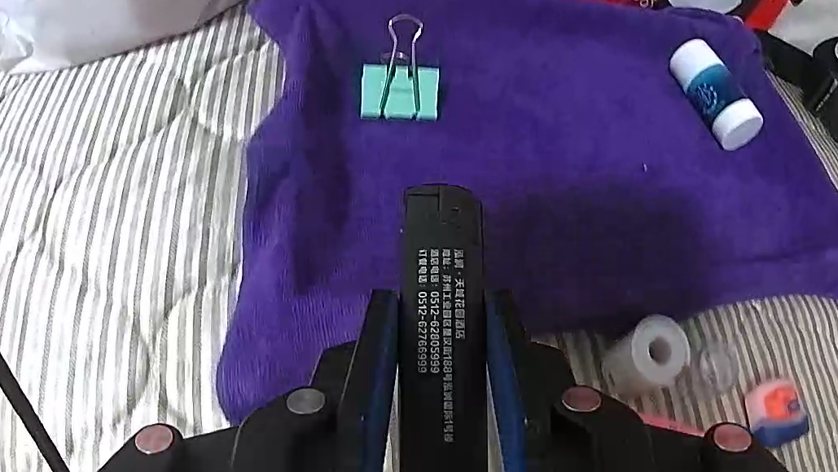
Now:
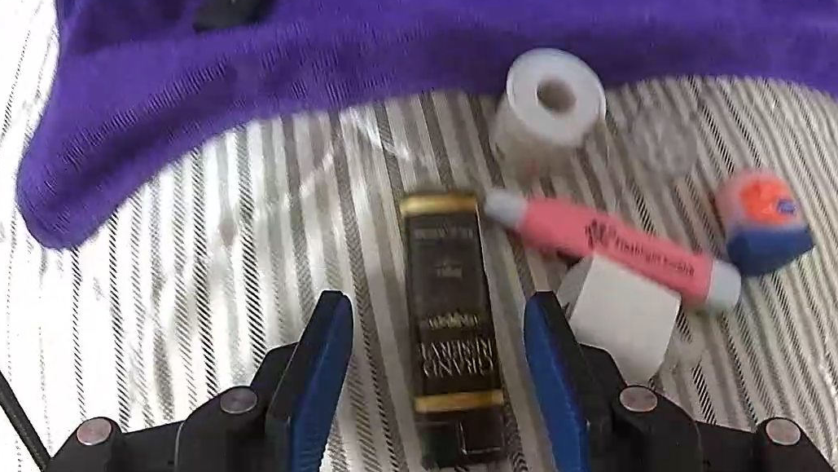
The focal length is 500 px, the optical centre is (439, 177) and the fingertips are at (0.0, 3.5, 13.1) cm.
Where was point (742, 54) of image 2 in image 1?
[773, 279]
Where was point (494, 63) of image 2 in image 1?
[598, 295]
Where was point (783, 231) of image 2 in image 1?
[790, 423]
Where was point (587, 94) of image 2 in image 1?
[679, 347]
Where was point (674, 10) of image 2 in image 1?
[726, 236]
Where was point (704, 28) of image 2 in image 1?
[748, 260]
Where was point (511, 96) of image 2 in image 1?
[634, 354]
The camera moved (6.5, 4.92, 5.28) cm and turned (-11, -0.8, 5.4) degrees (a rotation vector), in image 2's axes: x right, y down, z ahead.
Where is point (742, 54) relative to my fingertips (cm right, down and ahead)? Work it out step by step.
Same point in image 1: (773, 279)
Lens distortion: too large to triangulate
Depth by eye ≈ 17.4 cm
Right of the camera ≈ 12.4 cm
Down from the camera ≈ -5.1 cm
From the fingertips = (right, down, depth) - fingertips = (12.4, -5.1, 17.4) - (0.0, 3.5, 13.1) = (12.4, -8.6, 4.3) cm
Would the fingertips close on that exact spot? no
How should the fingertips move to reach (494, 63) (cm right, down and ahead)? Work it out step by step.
Same point in image 1: (598, 295)
Lens distortion: too large to triangulate
Depth by eye ≈ 15.2 cm
Right of the camera = (x - centre x) · depth / focal length = (494 - 439) · 15.2 / 500 = 1.7 cm
Down from the camera = (y - centre y) · depth / focal length = (63 - 177) · 15.2 / 500 = -3.5 cm
From the fingertips = (right, down, depth) - fingertips = (1.7, -3.5, 15.2) - (0.0, 3.5, 13.1) = (1.7, -7.0, 2.1) cm
Would the fingertips close on that exact spot? no
